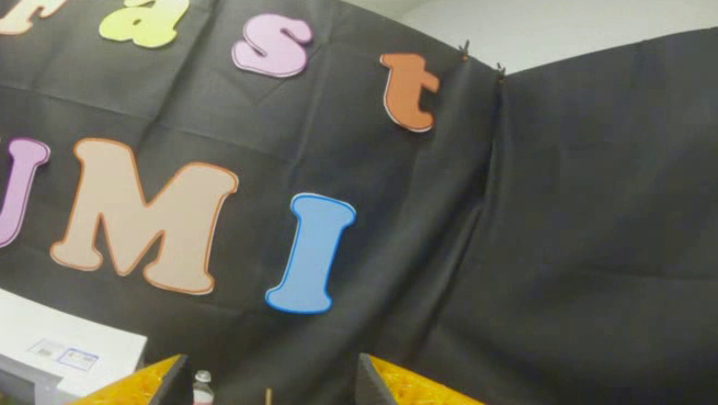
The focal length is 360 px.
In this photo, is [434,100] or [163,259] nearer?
[163,259]

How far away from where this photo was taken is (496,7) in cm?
137.8

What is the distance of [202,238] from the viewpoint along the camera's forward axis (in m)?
0.704

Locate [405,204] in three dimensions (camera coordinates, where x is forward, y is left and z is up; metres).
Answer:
(0.923, -0.123, -0.006)

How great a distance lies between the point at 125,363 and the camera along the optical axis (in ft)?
1.260

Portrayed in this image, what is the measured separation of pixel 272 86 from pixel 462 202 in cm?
61.5

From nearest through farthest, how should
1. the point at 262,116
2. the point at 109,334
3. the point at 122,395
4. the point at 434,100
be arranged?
1. the point at 122,395
2. the point at 109,334
3. the point at 262,116
4. the point at 434,100

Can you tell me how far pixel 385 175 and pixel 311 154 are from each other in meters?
0.202

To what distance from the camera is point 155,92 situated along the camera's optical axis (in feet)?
2.209

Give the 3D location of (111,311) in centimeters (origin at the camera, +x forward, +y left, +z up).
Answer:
(58.9, 52.7, -27.5)

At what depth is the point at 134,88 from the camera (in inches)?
25.52

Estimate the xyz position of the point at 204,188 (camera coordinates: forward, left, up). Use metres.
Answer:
(0.714, 0.337, 0.037)

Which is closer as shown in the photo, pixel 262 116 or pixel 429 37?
pixel 262 116

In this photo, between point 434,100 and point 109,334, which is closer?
point 109,334

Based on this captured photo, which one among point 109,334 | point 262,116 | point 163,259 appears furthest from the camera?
point 262,116

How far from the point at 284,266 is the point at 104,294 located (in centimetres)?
42.4

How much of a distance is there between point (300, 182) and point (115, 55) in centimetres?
58.4

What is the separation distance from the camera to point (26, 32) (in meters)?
0.474

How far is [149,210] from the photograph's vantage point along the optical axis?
0.654 m

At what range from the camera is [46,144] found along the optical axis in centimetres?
52.3

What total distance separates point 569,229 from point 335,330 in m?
0.623

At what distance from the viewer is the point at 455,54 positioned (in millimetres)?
1048

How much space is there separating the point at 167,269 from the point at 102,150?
335 millimetres
